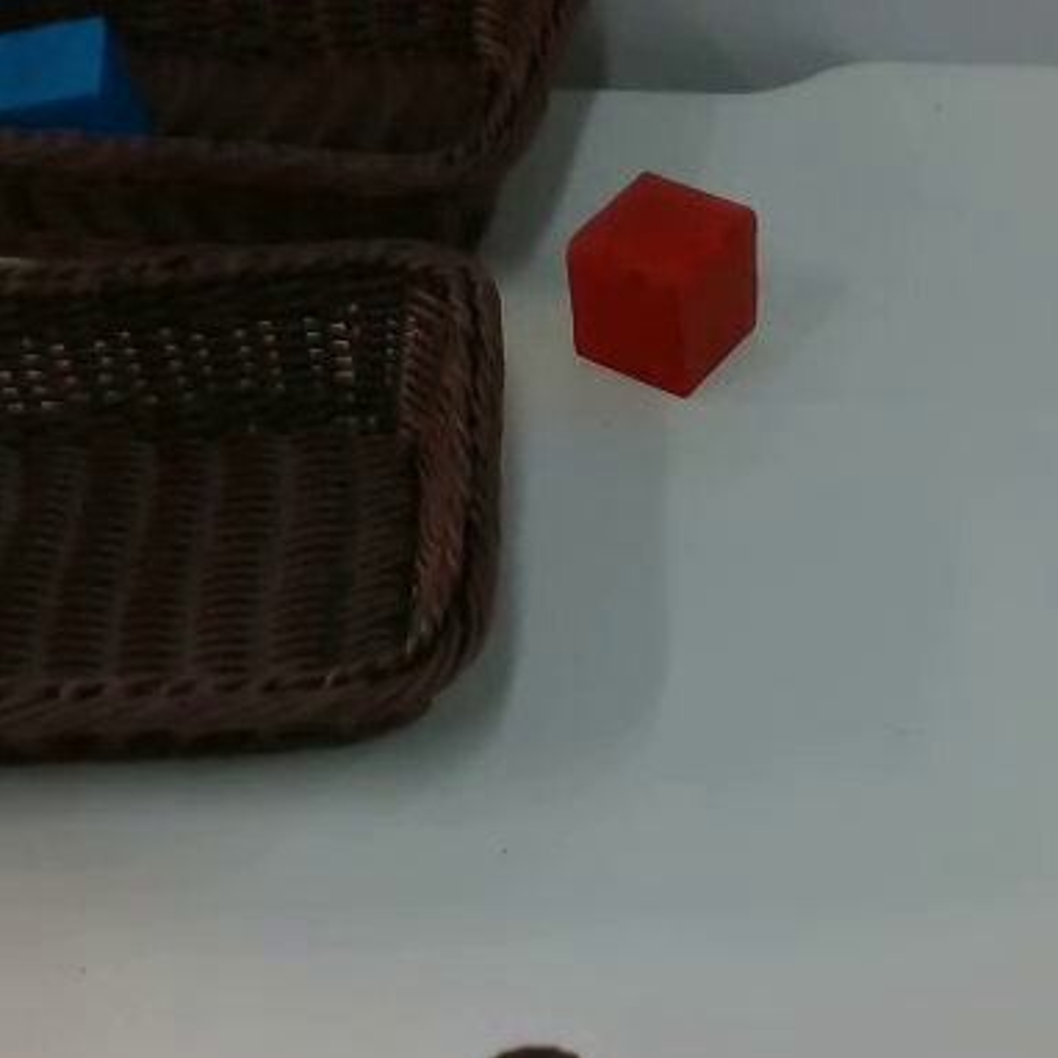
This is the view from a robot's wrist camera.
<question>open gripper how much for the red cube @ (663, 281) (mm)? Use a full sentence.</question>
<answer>A grasp on the red cube @ (663, 281) requires a jaw opening of about 75 mm.</answer>
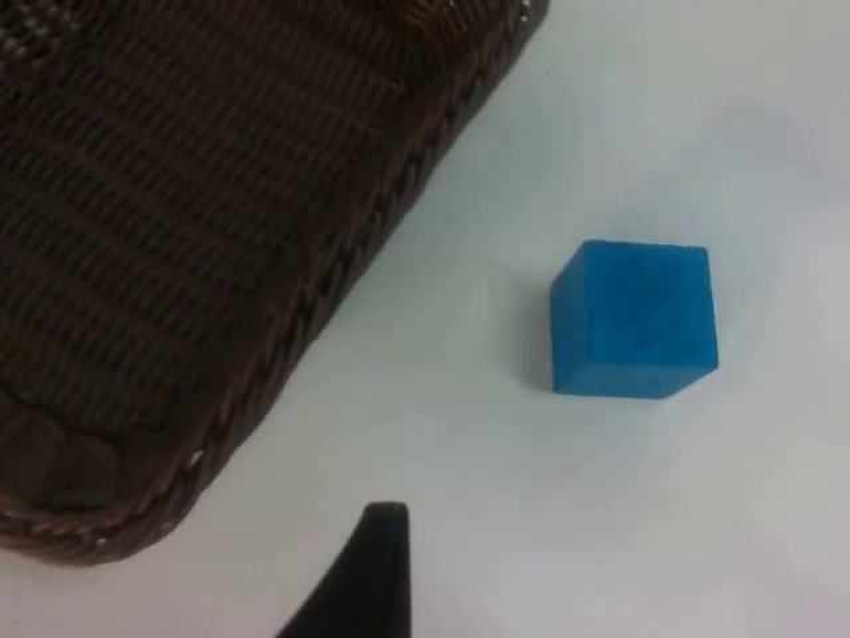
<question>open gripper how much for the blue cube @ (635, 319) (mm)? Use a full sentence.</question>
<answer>A grasp on the blue cube @ (635, 319) requires a jaw opening of about 66 mm.</answer>
